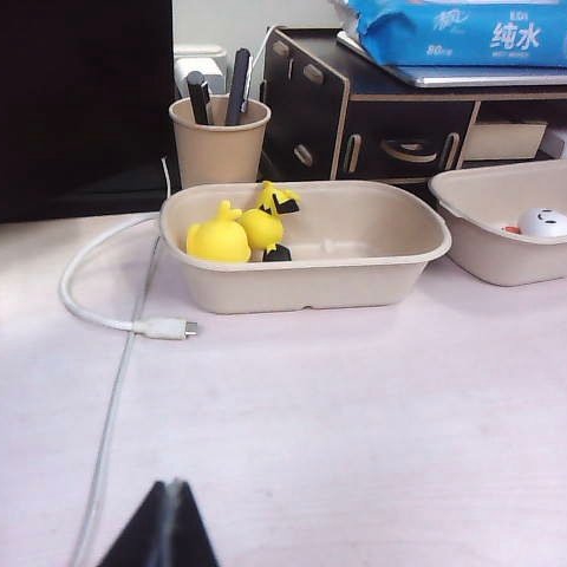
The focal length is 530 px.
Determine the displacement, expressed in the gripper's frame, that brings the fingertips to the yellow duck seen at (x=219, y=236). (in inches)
0.1 to the right; 2.2 down; 9.4 forward
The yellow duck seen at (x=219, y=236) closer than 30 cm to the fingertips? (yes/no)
Yes
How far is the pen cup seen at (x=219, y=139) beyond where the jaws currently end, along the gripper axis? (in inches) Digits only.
12.1
